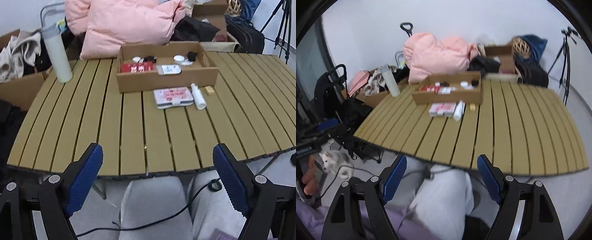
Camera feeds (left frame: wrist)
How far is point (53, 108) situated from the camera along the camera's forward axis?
1.549 feet

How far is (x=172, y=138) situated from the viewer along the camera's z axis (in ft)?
1.276

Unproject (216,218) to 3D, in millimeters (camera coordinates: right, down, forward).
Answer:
(130, 198, 267)

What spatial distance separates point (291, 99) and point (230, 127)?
1.072 ft

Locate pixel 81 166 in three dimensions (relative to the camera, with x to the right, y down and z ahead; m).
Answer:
(-0.036, 0.026, 0.084)

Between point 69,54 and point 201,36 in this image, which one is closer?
point 201,36

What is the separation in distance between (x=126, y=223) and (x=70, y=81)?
1.664ft

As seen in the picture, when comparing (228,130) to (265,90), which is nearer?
(228,130)

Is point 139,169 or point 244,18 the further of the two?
point 244,18

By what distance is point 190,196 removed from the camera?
1.163 feet

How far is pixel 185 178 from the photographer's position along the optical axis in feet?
1.187

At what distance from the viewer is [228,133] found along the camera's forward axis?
1.268ft

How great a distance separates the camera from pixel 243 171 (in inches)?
2.93

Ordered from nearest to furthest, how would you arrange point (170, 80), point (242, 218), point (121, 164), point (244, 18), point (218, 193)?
point (242, 218), point (218, 193), point (121, 164), point (170, 80), point (244, 18)

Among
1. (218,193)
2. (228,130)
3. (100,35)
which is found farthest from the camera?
(100,35)

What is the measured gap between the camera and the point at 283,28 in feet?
2.872

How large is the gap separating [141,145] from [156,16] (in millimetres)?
505

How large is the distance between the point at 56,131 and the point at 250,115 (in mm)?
544

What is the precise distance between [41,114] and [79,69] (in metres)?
0.253

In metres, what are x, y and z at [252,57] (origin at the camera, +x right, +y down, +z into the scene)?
(0.497, -0.286, 0.642)

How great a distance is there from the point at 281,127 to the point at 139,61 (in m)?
0.543

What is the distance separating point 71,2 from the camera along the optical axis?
1.942ft

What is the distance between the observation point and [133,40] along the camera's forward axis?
23.40 inches
